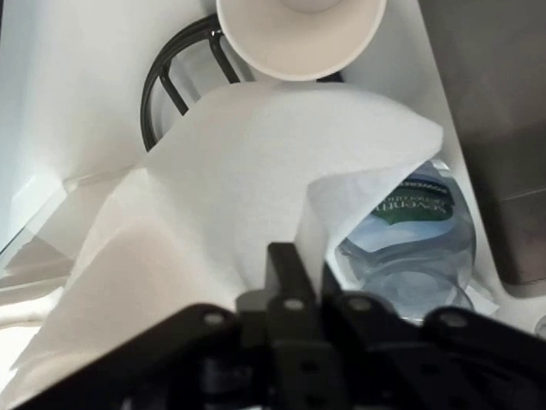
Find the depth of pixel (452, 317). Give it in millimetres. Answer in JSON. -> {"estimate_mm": 127}
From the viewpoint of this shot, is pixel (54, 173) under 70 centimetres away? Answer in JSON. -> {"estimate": true}
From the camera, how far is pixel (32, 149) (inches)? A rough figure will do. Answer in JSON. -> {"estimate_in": 20}
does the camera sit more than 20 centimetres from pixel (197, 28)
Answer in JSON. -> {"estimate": true}
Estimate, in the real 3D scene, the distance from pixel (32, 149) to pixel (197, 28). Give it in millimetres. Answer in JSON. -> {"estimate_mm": 201}
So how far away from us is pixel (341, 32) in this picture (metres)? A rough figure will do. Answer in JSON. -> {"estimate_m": 0.38}
